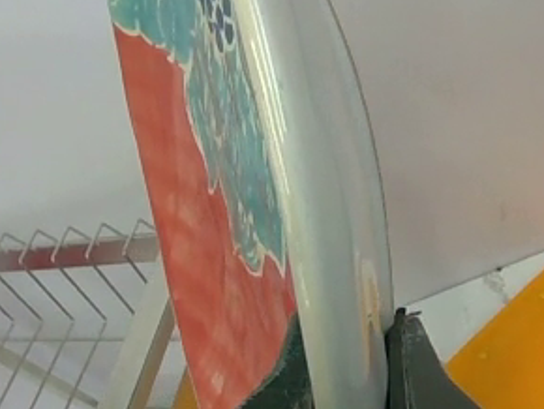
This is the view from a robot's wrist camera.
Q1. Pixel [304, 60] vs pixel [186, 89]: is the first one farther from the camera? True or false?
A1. false

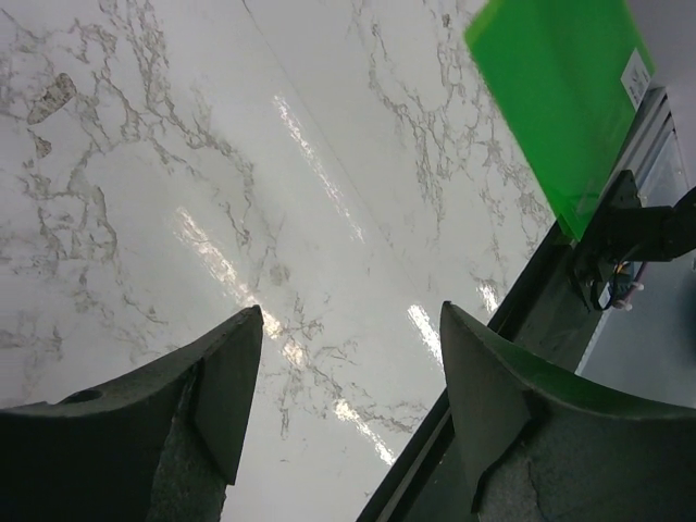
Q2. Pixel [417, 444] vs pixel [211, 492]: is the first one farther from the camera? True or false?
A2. true

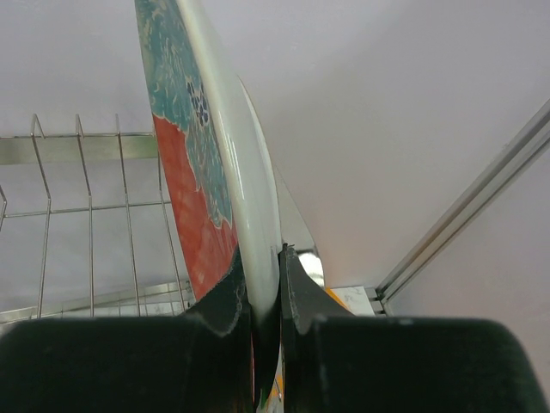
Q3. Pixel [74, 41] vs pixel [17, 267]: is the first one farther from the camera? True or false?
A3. false

